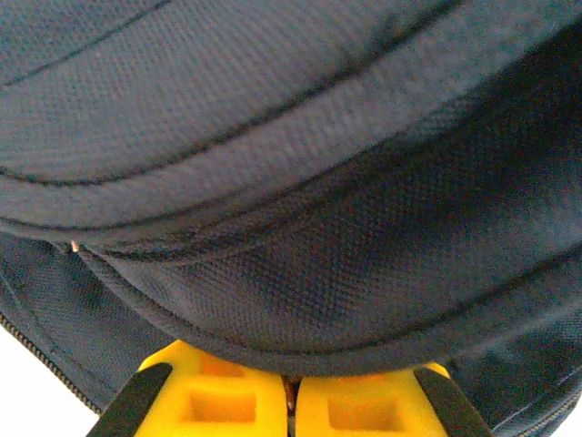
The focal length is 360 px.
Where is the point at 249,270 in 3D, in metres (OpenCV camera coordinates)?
(-0.007, 0.009, 0.062)

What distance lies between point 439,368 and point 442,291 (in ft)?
0.059

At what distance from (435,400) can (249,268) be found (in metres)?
0.036

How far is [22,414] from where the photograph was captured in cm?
16.3

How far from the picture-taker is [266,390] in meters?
0.057

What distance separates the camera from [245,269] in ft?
0.204

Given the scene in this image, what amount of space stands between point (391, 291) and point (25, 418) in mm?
194

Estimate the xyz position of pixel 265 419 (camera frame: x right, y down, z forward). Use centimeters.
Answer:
(-0.3, 2.9, 5.1)

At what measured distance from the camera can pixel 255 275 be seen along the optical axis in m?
0.062

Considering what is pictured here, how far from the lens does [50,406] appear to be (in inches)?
6.52

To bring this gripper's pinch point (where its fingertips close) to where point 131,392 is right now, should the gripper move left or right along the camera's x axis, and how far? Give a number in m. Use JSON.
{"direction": "left", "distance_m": 0.026}

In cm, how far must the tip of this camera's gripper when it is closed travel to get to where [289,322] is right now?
3.8

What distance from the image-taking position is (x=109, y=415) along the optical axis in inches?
2.00

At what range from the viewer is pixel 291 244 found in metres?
0.060

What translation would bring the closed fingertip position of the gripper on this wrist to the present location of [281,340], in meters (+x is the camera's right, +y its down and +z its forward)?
(-0.002, -0.009, -0.036)

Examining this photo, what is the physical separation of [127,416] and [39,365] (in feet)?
0.493

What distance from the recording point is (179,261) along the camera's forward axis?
0.064 m

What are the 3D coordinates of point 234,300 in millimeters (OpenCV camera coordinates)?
(-10, 15, 63)

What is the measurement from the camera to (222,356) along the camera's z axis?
0.064 m

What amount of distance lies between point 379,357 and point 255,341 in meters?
0.021
